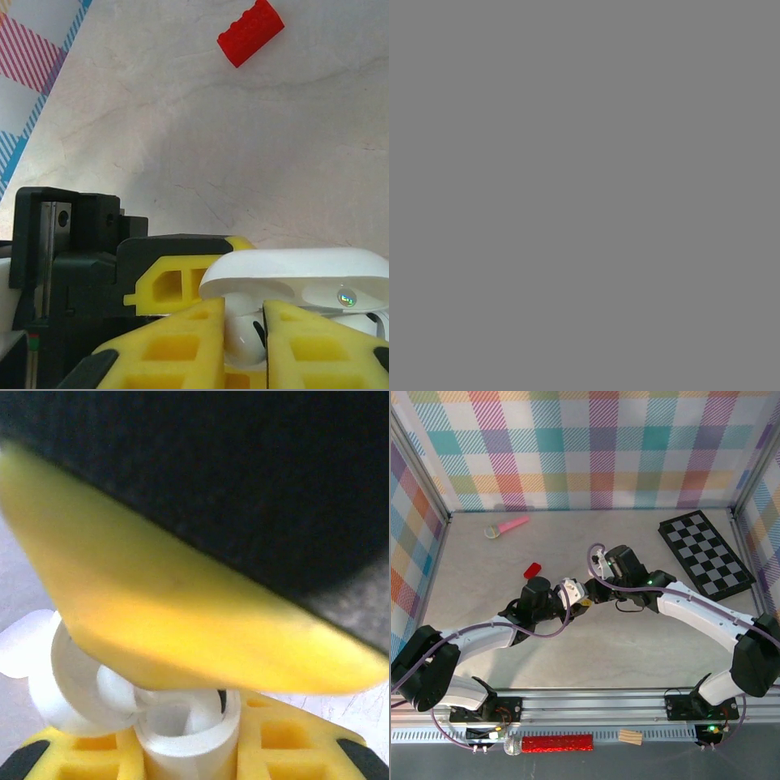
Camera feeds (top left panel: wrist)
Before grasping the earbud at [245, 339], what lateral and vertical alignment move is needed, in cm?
0.0 right; 1.1 down
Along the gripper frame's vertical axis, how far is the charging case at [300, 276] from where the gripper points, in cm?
1.4 up
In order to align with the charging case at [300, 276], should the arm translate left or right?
right
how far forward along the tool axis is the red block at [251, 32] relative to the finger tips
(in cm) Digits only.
28.8
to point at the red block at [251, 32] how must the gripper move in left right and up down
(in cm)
0.8 right; 7.9 up
